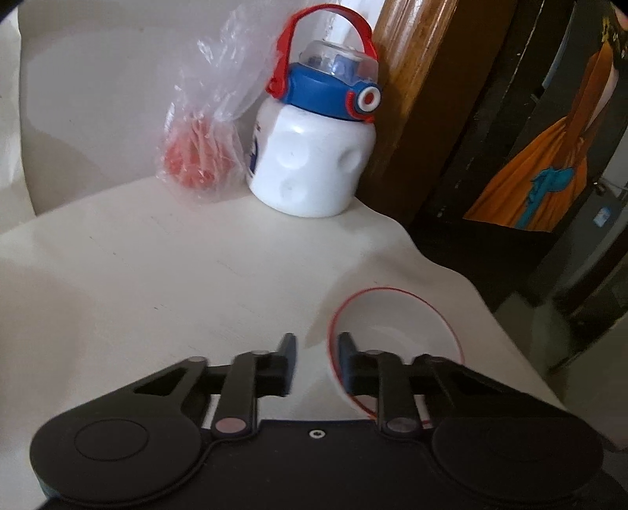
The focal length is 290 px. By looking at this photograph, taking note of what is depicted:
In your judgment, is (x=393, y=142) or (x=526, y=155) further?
(x=526, y=155)

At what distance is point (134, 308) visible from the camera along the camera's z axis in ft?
0.543

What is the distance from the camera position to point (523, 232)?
29.14 inches

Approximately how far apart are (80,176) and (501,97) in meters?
0.595

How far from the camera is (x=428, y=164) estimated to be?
412mm

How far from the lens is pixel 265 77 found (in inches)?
7.09

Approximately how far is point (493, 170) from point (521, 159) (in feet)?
0.301

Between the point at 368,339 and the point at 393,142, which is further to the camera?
the point at 393,142

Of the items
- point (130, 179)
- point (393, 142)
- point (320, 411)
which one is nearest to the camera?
point (320, 411)

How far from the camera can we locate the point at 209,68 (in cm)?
16.2

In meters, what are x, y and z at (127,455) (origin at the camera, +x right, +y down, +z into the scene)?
(-0.038, 0.037, 0.040)

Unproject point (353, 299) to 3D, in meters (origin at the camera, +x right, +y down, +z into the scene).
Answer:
(0.021, 0.017, 0.170)

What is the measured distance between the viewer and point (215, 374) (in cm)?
8.9

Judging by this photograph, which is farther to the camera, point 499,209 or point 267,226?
point 499,209

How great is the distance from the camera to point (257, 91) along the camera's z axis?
18.2 centimetres

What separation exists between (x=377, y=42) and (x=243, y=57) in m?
0.172

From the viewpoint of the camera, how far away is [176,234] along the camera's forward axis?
0.719 ft

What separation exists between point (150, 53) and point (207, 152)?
11.9 cm

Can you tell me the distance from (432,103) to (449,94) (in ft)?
0.141

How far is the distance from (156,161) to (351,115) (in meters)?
0.203

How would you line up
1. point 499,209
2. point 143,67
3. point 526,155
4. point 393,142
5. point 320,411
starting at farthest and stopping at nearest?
1. point 499,209
2. point 526,155
3. point 393,142
4. point 143,67
5. point 320,411

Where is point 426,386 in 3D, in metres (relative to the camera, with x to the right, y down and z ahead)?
(0.035, 0.037, 0.085)

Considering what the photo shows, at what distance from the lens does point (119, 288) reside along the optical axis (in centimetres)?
17.0
